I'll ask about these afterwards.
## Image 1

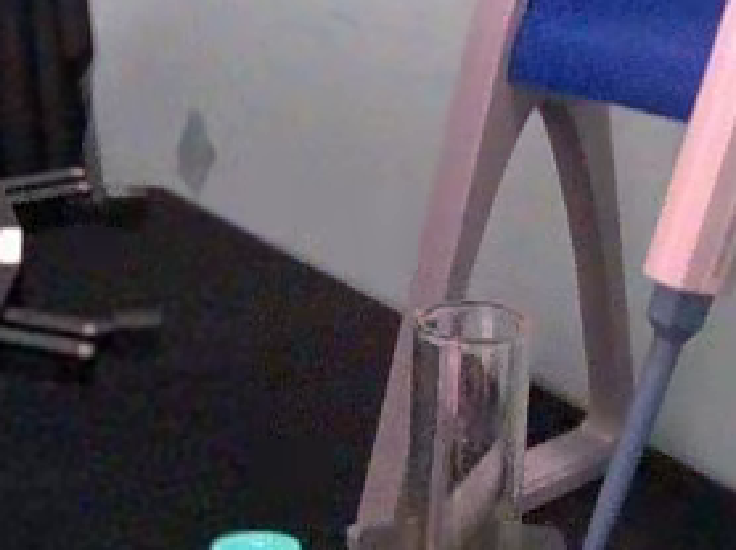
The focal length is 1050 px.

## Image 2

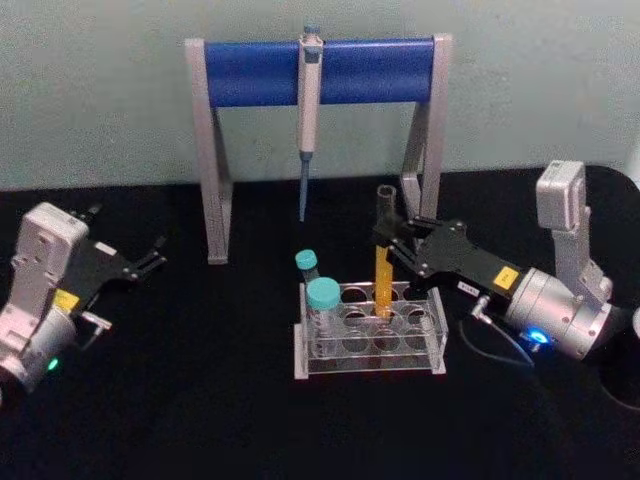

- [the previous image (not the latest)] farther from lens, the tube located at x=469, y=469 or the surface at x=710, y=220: The surface at x=710, y=220.
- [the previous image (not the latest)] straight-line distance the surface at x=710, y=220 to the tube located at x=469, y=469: 7.0 in.
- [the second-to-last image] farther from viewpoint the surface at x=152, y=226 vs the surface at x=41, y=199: The surface at x=152, y=226.
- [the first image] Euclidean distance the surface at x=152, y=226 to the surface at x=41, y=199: 16.4 in.
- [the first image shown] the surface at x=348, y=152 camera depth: 28.0 in.
